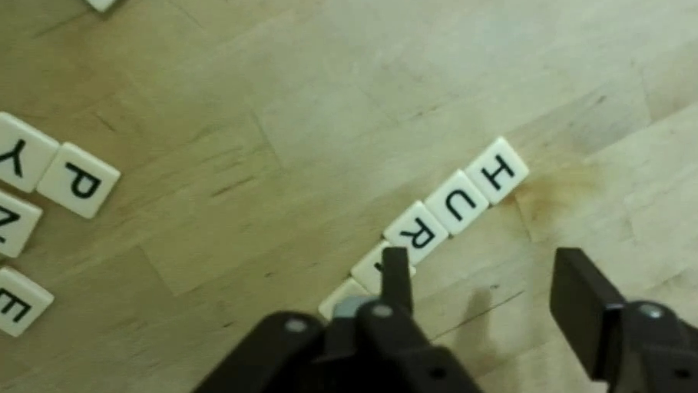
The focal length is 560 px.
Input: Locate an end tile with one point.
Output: [339, 297]
